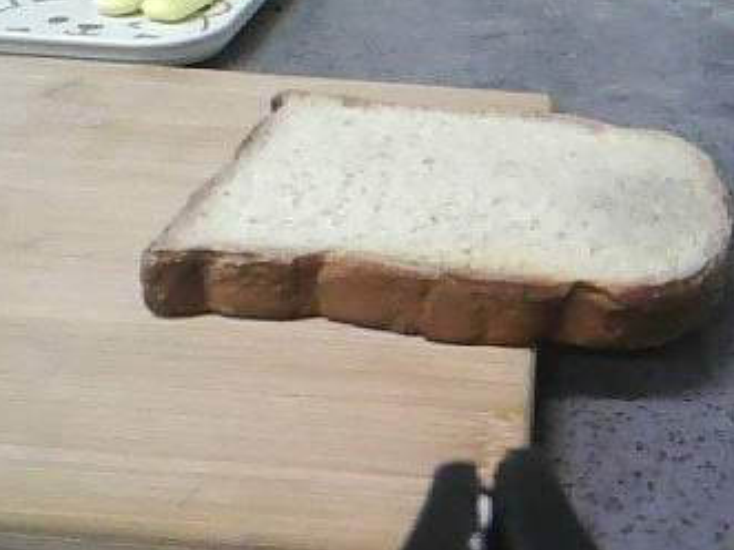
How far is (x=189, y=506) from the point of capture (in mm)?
208

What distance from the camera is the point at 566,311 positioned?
0.246 m

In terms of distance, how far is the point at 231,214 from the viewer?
0.896 ft

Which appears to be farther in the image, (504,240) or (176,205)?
(176,205)

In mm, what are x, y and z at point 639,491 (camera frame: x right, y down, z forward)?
(58, 46, 230)

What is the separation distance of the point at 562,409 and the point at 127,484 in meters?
0.100

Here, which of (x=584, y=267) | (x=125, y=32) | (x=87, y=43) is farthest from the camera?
(x=125, y=32)

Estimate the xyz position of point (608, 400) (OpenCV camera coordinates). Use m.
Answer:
(0.058, 0.030, 0.259)

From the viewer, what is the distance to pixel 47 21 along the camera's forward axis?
1.664 ft

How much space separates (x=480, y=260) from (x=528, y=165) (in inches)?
2.17

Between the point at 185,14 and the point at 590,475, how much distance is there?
344 mm

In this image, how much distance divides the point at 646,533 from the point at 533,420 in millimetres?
43

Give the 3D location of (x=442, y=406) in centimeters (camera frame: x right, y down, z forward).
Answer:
(1.6, 2.8, 23.2)

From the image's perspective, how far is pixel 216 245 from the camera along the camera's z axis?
10.20 inches

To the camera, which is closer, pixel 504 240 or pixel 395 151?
pixel 504 240

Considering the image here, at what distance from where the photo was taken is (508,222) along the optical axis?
0.885 ft

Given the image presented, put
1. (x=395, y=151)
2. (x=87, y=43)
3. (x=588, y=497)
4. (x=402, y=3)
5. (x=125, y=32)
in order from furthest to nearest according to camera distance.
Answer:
(x=402, y=3), (x=125, y=32), (x=87, y=43), (x=395, y=151), (x=588, y=497)

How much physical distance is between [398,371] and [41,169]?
0.148 m

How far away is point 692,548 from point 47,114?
0.257 meters

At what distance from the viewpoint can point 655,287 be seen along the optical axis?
0.799ft

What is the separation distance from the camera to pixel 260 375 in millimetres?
243

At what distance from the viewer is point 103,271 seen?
284mm
